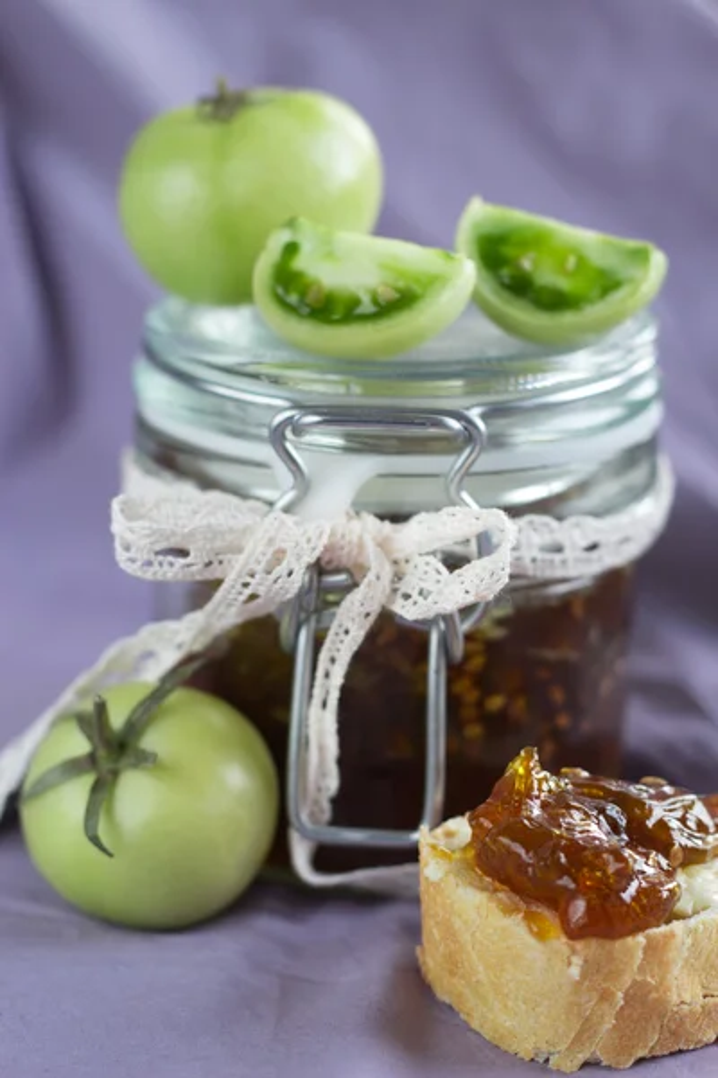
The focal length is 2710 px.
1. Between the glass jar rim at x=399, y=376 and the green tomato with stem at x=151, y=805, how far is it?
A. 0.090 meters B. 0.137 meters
A. 0.090 meters
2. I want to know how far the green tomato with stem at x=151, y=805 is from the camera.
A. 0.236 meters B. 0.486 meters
B. 0.486 meters
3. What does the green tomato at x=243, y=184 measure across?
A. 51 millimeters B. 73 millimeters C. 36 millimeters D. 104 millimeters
A. 51 millimeters
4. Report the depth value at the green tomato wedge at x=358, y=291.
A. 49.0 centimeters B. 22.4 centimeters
A. 49.0 centimeters
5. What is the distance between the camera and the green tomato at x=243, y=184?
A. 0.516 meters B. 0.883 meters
A. 0.516 meters
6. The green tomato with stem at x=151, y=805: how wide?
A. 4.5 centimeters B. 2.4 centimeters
A. 4.5 centimeters
